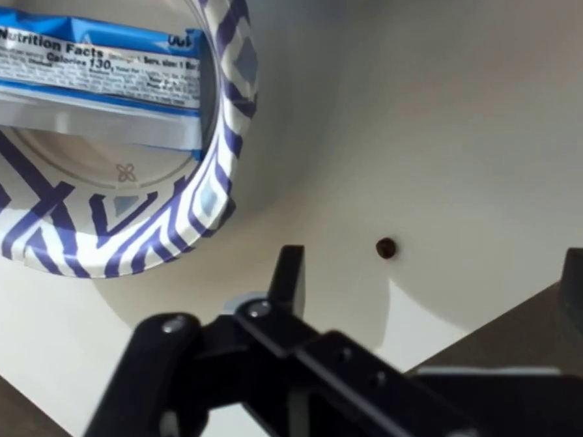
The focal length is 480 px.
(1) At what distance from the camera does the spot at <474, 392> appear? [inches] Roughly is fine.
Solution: 3
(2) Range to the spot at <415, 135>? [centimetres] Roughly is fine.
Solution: 19
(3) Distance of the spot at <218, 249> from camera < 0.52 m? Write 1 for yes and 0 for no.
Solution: 1
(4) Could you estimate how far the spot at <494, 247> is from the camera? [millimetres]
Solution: 197
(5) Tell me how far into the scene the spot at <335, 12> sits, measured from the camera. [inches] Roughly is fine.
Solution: 7
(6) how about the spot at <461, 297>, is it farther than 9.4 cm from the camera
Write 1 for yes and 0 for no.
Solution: 1
